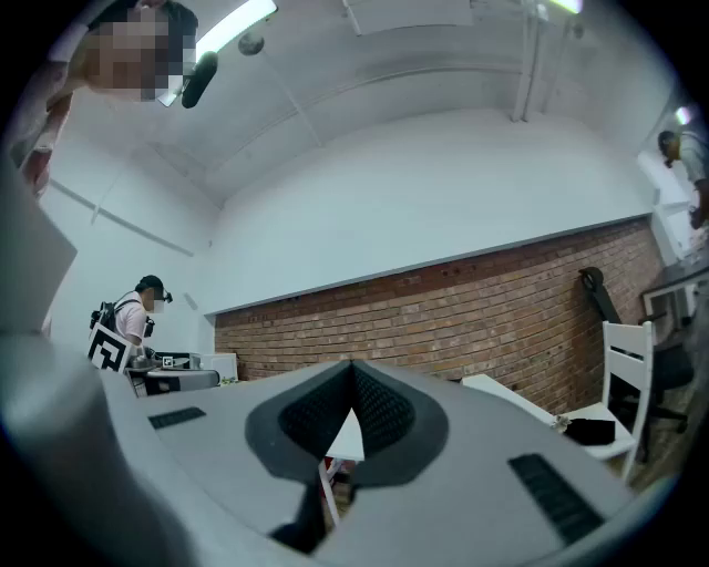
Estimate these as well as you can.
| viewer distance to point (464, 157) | 99.7 centimetres. |
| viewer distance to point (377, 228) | 105.0 centimetres. |
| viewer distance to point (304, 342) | 114.3 centimetres. |
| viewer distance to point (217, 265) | 160.5 centimetres. |
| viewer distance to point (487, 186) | 88.1 centimetres. |
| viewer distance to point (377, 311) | 104.3 centimetres. |
